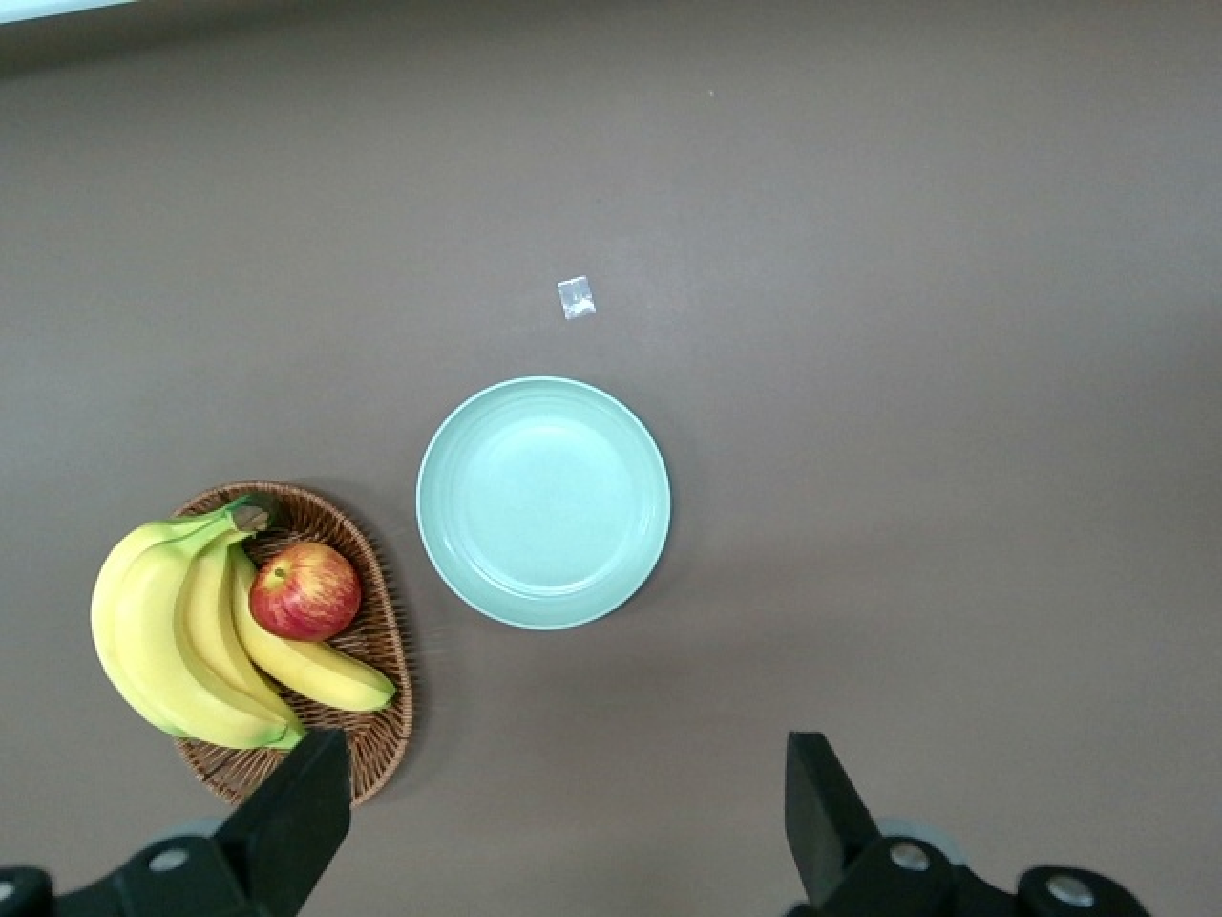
How wide is the pale mint-green plate, so I know how far to open the claw? No need to be exact. Tell me briefly.
Maybe 197mm.
Distance from the pale mint-green plate near (541, 488) to the red-yellow apple near (308, 591)? No need to be exact. Tell me briefly.
The distance is about 190mm.
How wide should I open the fingers to get around the red-yellow apple? No need to be exact. Tell me briefly.
I'd put it at 73mm.
what is distance of the red-yellow apple to the camera
No need to be exact. Tell me briefly.
I'd say 547mm.
